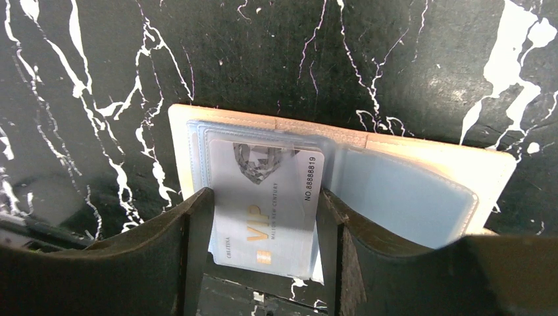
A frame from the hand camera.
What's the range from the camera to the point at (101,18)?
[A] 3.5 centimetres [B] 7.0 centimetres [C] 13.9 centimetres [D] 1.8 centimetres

C

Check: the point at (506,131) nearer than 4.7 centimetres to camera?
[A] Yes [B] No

B

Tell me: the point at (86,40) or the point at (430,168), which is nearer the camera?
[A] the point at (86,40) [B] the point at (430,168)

B

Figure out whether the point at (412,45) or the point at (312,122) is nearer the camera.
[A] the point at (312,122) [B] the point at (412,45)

B

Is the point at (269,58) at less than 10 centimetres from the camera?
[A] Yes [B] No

B

